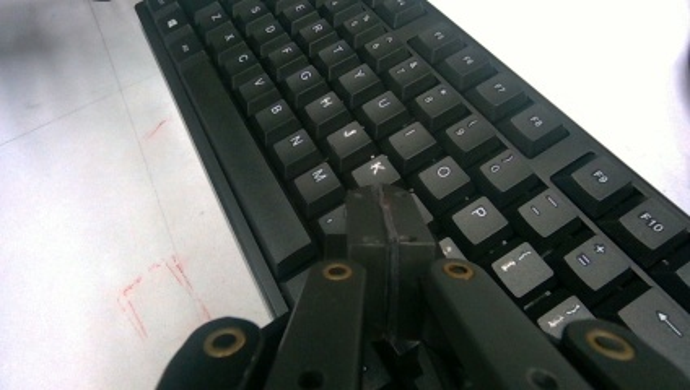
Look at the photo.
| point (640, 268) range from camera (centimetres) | 10.5 |
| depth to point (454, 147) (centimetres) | 12.8 |
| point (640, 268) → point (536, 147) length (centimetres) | 4.8 |
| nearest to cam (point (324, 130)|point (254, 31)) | point (324, 130) |
